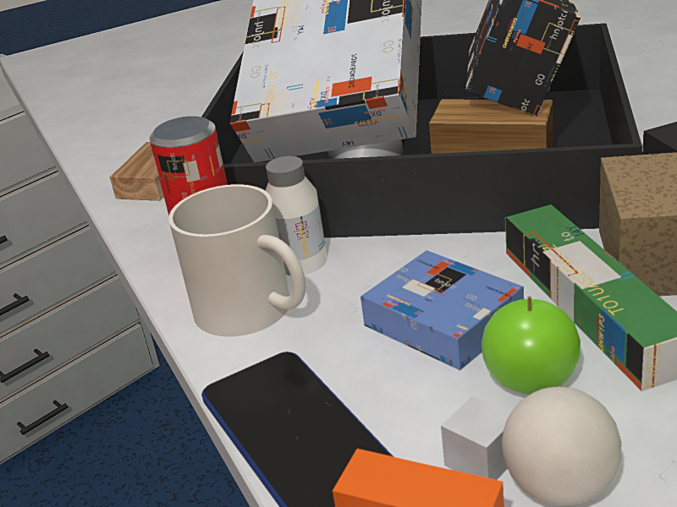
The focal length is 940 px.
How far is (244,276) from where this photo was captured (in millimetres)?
701

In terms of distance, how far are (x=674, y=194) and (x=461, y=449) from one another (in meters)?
0.267

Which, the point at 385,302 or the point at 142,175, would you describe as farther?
the point at 142,175

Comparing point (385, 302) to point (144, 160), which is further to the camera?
point (144, 160)

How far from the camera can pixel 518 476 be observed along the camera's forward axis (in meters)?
0.525

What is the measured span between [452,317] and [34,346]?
134.2 cm

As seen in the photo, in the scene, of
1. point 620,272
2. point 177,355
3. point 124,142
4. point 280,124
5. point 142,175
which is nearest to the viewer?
point 620,272

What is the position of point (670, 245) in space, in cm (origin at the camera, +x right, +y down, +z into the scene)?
(24.0, -0.6, 67.7)

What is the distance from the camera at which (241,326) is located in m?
0.722

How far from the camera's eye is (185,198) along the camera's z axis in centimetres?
73.5

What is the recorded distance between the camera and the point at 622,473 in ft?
1.831

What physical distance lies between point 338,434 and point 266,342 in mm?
132

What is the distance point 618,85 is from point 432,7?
0.558 meters

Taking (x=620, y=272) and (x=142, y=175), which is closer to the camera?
(x=620, y=272)

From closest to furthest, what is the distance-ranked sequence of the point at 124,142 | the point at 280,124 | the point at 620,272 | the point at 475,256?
the point at 620,272 < the point at 475,256 < the point at 280,124 < the point at 124,142

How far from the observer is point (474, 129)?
2.731ft

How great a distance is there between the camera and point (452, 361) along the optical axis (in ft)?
2.159

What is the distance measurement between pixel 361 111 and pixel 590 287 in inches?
10.29

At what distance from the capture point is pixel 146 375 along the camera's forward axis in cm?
204.8

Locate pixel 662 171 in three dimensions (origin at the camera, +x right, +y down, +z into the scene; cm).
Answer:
(24.8, -6.3, 71.8)

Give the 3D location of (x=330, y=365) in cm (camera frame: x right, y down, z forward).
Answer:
(-0.6, 8.1, 68.1)

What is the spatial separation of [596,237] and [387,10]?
278 mm

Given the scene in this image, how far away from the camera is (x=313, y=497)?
56.2 centimetres
